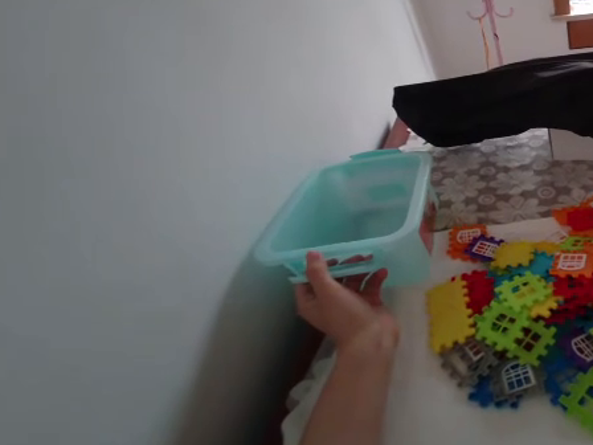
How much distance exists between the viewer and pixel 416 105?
2.159ft

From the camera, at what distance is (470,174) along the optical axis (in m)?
0.731

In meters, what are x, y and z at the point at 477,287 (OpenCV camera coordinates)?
(0.192, 0.113, 0.509)

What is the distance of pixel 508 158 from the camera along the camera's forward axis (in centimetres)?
73.0

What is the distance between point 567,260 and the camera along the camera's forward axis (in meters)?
0.437

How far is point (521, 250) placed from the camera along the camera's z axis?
510mm

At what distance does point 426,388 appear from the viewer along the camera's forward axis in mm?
473

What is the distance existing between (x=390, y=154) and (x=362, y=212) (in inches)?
4.95

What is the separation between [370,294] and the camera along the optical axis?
0.553 m

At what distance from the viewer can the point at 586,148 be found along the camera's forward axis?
627 millimetres

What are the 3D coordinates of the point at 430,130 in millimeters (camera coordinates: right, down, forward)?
(187, -192, 699)

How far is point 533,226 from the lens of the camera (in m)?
0.552

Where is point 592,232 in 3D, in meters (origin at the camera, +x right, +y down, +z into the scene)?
(0.347, 0.041, 0.480)
